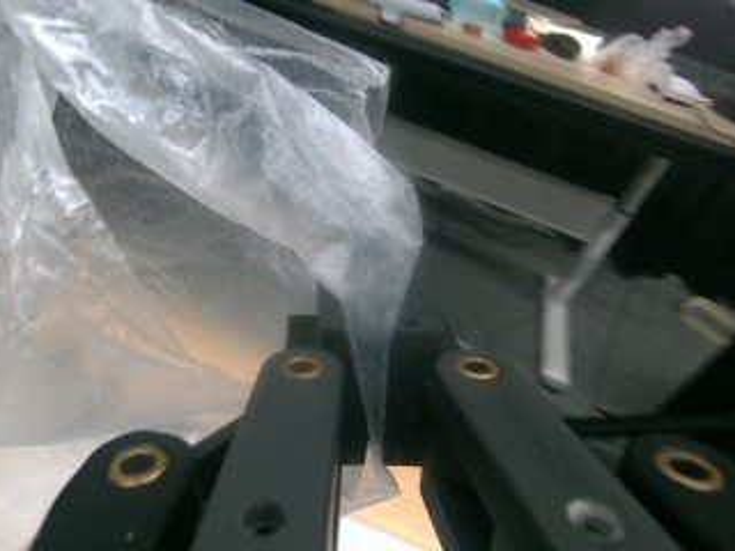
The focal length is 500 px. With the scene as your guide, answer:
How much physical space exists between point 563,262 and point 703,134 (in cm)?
102.4

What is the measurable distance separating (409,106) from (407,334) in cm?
143.7

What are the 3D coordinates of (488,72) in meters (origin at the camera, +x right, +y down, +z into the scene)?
(0.191, -0.327, 0.819)

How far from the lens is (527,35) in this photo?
1.009 m

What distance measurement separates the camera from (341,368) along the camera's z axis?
7.2 cm

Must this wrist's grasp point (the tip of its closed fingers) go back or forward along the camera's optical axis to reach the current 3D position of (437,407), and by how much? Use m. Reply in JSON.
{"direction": "back", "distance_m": 0.040}

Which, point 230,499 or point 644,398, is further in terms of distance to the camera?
point 644,398

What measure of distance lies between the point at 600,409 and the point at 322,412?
4.971 ft

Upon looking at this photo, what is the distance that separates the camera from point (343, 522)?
29.4 cm

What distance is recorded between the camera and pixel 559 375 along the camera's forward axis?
1.398 meters

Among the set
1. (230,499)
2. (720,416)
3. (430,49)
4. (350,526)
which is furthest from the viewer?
(720,416)

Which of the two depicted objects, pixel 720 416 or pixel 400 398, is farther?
pixel 720 416

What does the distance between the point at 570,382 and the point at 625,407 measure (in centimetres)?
15.9

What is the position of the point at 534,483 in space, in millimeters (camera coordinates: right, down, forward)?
(17, 22, 54)

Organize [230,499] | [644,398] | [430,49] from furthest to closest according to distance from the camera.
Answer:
[644,398] → [430,49] → [230,499]

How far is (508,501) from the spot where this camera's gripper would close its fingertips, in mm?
64

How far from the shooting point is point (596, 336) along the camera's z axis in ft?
5.276

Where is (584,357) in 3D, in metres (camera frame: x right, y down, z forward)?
(0.632, 0.239, 1.526)

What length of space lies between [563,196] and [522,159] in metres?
0.162

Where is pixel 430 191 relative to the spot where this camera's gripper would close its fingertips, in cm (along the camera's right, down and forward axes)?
(24.2, -33.3, 185.8)

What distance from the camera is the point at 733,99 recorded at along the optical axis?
989 mm

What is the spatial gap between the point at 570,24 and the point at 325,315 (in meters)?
1.349

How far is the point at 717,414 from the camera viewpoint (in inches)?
43.02

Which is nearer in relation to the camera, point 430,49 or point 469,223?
point 430,49

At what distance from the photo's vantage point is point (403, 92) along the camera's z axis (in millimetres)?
1406

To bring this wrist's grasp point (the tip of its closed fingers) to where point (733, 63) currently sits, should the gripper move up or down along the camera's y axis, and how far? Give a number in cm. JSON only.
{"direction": "up", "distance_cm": 51.3}

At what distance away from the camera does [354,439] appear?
0.268ft
